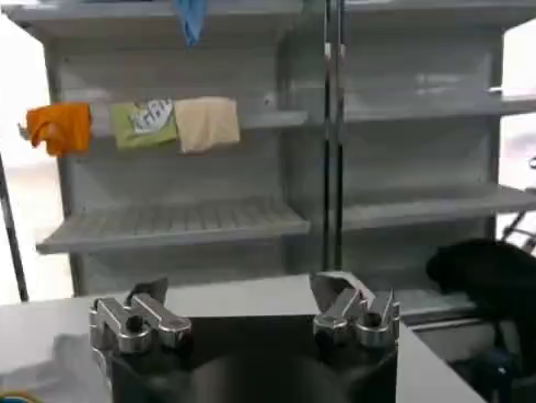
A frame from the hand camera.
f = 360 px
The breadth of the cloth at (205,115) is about 18.7 cm.
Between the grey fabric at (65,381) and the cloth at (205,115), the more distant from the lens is the cloth.
